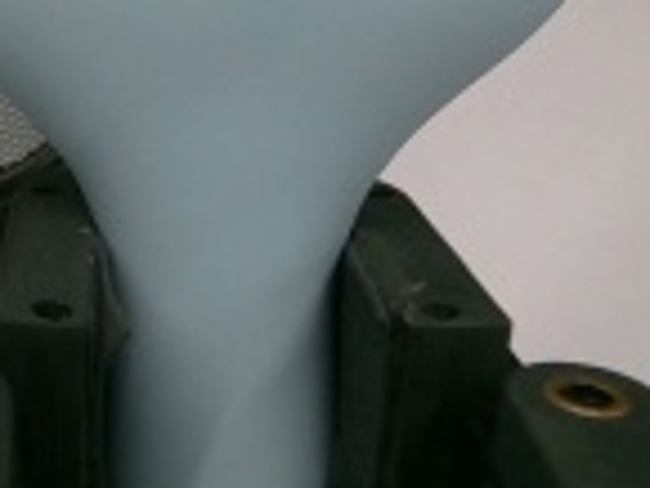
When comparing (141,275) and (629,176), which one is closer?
(141,275)

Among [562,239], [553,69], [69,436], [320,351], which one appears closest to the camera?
[69,436]

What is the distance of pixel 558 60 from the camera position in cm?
35.2

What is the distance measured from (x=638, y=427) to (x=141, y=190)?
0.046 m

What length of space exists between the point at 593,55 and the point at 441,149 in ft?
0.236

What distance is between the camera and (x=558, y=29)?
1.185 feet

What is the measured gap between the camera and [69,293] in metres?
0.081

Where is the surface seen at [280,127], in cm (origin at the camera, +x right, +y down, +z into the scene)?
(-0.4, -1.0, 8.8)

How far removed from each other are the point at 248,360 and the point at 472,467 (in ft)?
0.074

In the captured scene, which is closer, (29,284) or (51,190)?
(29,284)

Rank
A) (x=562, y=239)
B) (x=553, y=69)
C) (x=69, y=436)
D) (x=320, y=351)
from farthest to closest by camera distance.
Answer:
(x=553, y=69)
(x=562, y=239)
(x=320, y=351)
(x=69, y=436)

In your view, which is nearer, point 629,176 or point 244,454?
point 244,454

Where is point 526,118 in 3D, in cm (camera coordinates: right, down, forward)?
(6.3, -4.1, 33.5)

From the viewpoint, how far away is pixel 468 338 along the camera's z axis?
0.083 meters

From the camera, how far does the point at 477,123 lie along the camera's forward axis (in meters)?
0.331

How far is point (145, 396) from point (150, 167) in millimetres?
22

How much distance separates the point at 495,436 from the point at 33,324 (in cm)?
3.7

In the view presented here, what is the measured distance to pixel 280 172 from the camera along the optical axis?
0.298ft

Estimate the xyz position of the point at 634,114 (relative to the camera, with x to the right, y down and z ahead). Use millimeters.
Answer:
(98, -42, 342)

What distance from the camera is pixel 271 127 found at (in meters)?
0.088

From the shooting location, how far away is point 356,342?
0.303 feet

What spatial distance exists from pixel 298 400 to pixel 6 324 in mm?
32

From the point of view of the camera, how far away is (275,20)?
3.23 inches
